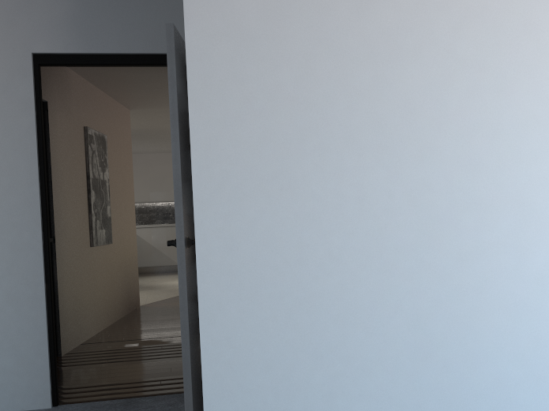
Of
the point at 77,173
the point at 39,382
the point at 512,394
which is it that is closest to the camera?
the point at 512,394

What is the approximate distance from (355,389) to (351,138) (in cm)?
103

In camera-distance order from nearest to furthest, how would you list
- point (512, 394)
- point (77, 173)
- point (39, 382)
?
point (512, 394), point (39, 382), point (77, 173)

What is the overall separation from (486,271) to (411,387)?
0.57m

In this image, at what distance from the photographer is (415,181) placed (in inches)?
111

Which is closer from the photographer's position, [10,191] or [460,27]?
[460,27]

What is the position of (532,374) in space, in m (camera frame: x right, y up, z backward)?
(1.07, -0.70, -2.80)

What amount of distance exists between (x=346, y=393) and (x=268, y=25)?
152cm

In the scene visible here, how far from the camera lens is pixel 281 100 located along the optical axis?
2822 millimetres

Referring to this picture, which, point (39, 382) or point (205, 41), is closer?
point (205, 41)

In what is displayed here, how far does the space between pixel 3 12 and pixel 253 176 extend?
7.32ft

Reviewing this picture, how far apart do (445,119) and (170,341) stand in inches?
160

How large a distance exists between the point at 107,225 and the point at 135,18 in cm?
352

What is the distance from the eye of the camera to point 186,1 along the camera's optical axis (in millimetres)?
2830

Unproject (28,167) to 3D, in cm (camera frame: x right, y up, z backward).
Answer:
(-143, 22, -416)

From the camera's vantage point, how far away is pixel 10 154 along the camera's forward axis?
414cm

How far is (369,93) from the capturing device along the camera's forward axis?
282 cm

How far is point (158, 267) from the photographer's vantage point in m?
14.4

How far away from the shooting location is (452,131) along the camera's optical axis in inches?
111

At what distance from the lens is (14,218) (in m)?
4.14

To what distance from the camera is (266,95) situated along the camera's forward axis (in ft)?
9.26

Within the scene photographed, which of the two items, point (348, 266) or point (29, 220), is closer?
point (348, 266)

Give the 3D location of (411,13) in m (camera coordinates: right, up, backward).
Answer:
(0.56, 0.78, -2.83)
